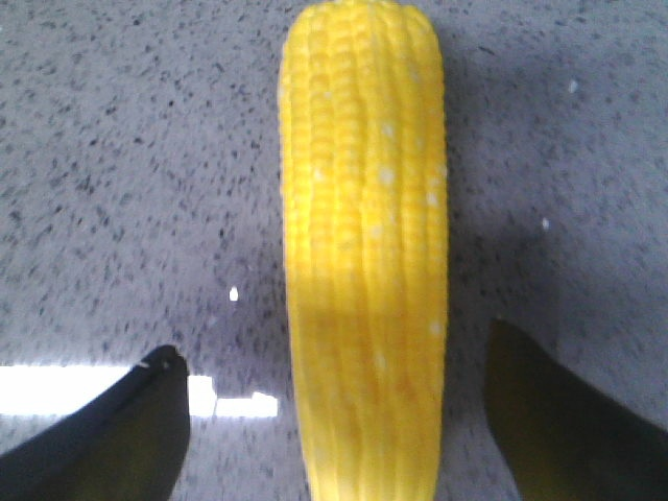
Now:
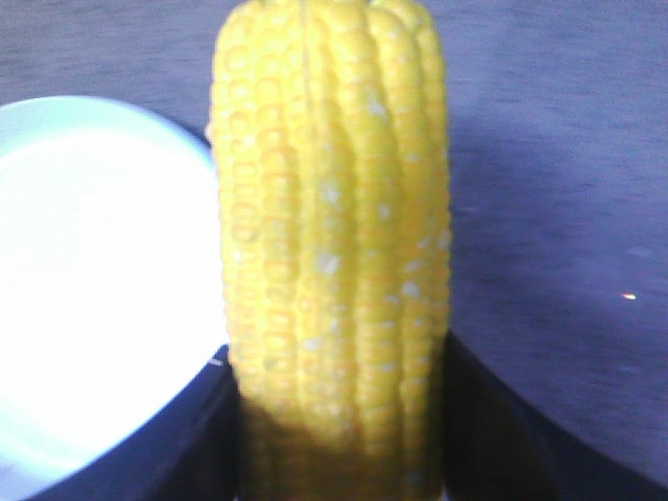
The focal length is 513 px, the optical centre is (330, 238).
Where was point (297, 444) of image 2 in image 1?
moved
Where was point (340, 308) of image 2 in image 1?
moved
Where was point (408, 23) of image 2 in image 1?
moved
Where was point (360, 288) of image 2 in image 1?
moved
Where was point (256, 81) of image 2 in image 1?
moved
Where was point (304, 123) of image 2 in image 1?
moved
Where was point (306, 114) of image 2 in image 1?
moved
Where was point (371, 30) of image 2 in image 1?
moved
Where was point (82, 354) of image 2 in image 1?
out of view
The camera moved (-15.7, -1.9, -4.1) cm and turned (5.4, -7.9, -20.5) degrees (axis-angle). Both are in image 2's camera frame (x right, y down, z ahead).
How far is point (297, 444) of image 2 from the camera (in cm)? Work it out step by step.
Match in image 1: it moved, so can't triangulate
Estimated depth ≈ 8.7 cm
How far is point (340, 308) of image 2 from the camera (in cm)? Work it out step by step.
Match in image 1: it moved, so can't triangulate
Estimated depth ≈ 8.4 cm
